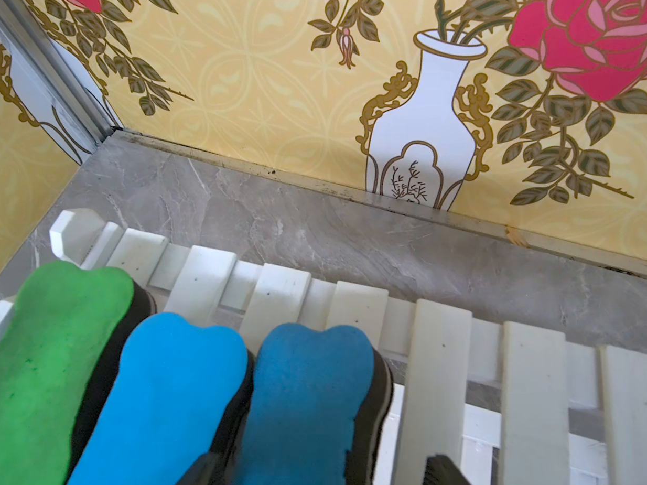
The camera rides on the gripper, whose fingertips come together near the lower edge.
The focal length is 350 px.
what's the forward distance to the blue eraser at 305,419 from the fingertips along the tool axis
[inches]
0.3 in

